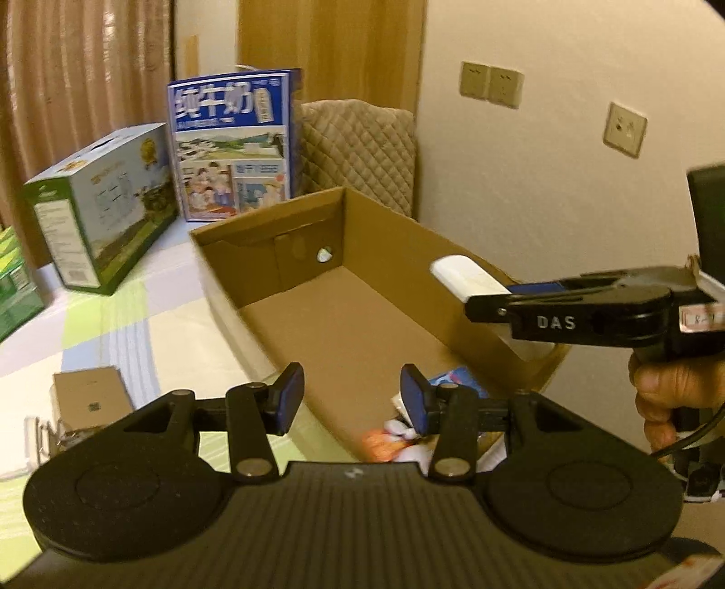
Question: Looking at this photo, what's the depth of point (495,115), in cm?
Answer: 67.2cm

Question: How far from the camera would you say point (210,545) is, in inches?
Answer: 1.5in

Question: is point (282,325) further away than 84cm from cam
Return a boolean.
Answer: false

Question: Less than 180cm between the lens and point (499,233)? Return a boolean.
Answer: true

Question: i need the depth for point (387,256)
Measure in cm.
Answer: 41.9cm

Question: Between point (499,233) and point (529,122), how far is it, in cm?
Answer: 29.2cm

